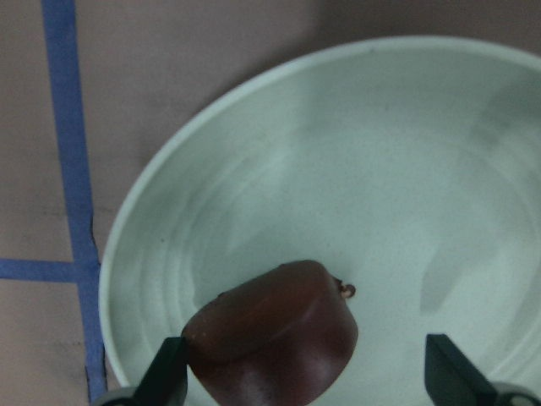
Is the gap between the camera and the spot at pixel 75,242 smaller than 12cm? Answer yes or no.
=> no
Quick one: the spot at pixel 145,27 nearer the lens than the spot at pixel 403,323? Answer yes or no.
=> yes
what depth is the bun at 275,331 at
Tell me briefly.
=> Maybe 12.7cm.
How much is the distance from the spot at pixel 325,359 to the bun at 275,331? Tell me briefly.
=> 2.0cm
How far back from the lens is the spot at pixel 28,194? Tell me briefly.
=> The spot at pixel 28,194 sits about 14.5cm away.
Say the depth of the spot at pixel 181,289. Tell me briefly.
=> About 15.6cm from the camera.
